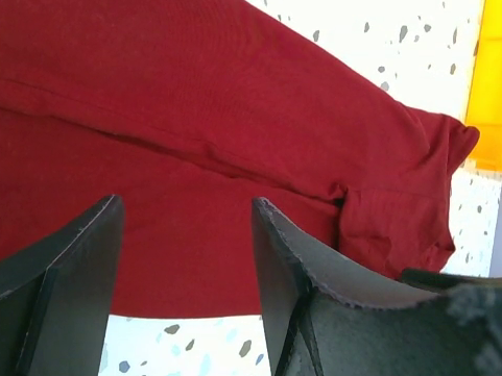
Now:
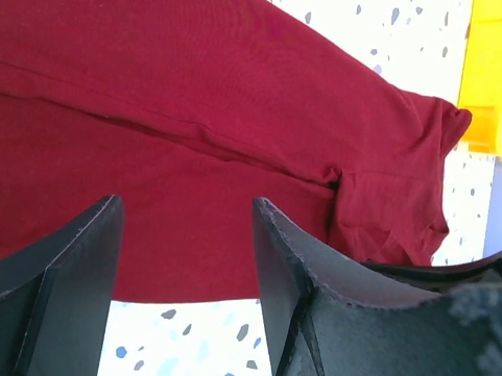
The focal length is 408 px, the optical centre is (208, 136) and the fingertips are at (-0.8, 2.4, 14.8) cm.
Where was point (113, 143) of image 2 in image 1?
[120, 159]
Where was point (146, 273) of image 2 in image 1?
[151, 288]
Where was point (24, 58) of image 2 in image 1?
[37, 77]
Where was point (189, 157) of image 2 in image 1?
[195, 174]
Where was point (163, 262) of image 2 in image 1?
[167, 278]
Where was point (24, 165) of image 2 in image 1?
[34, 181]
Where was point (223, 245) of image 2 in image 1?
[228, 261]
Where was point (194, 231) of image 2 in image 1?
[199, 247]
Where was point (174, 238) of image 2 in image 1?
[179, 254]
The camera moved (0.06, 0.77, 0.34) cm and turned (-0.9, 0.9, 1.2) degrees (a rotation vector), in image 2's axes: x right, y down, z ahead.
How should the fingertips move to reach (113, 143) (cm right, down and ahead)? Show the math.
Same point in image 1: (120, 159)
Lens distortion: small
With the camera's turn undone = (120, 159) rotated by (0.9, -0.9, -1.2) degrees = (114, 155)
Parallax in y = 155 − 143 = 12 px
Pixels from centre = 155 − 136 = 19 px
Depth = (focal length × move down − pixels from centre × move ahead) / parallax = (408 × 0.77 − 19 × 0.34) / 12 = (314.16 − 6.46) / 12 = 307.7 / 12 = 25.6 cm
Right of the camera = (x − centre x) × depth / focal length = (113 − 208) × 25.6 / 408 = -6.0 cm
Down from the camera = (y − centre y) × depth / focal length = (143 − 136) × 25.6 / 408 = 0.4 cm
From the fingertips = (right, down, depth) − fingertips = (-6.0, 0.4, 25.6) − (-0.8, 2.4, 14.8) = (-5.2, -2.0, 10.8) cm
Between the fingers? no
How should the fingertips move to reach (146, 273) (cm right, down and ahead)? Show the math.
Same point in image 1: (151, 288)
Lens distortion: small
With the camera's turn undone = (151, 288) rotated by (0.9, -0.9, -1.2) degrees = (148, 282)
Parallax in y = 282 − 273 = 9 px, too small to triangulate
Depth by eye ≈ 28.1 cm
Right of the camera = (x − centre x) × depth / focal length = (146 − 208) × 28.1 / 408 = -4.3 cm
Down from the camera = (y − centre y) × depth / focal length = (273 − 136) × 28.1 / 408 = 9.4 cm
From the fingertips = (right, down, depth) − fingertips = (-4.3, 9.4, 28.1) − (-0.8, 2.4, 14.8) = (-3.5, 7.0, 13.3) cm
Between the fingers? no
